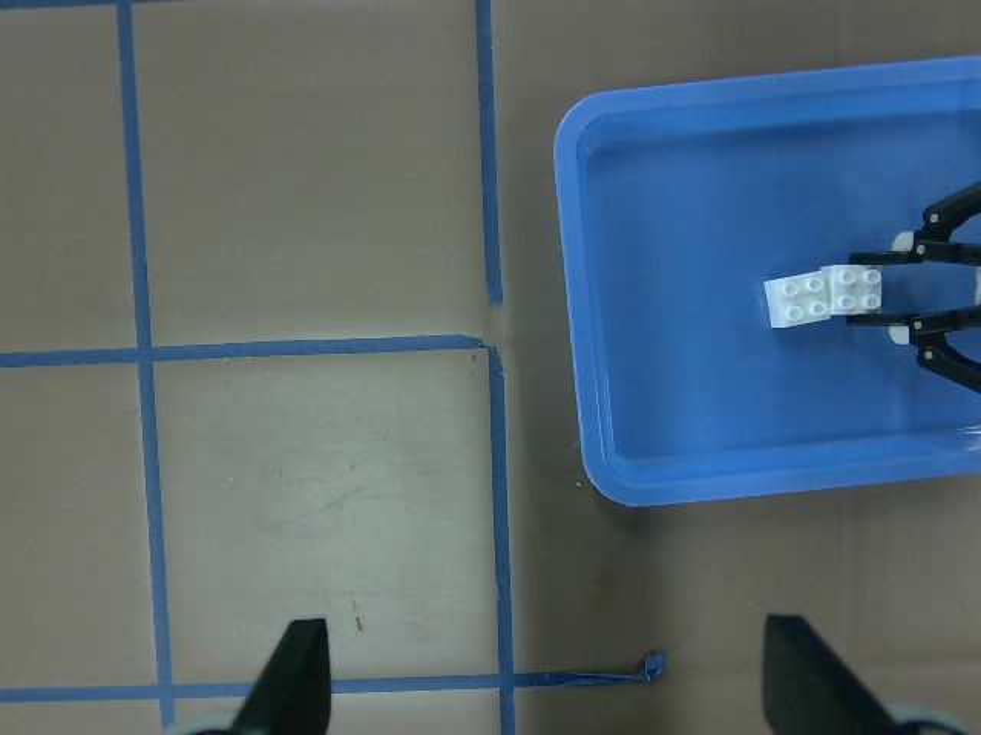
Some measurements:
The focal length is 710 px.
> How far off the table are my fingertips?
Roughly 33 cm.
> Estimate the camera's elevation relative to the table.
Roughly 49 cm.
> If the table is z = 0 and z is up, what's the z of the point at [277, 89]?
Roughly 0 cm.
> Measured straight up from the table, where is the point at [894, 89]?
Roughly 3 cm.
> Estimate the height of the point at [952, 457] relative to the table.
Roughly 3 cm.
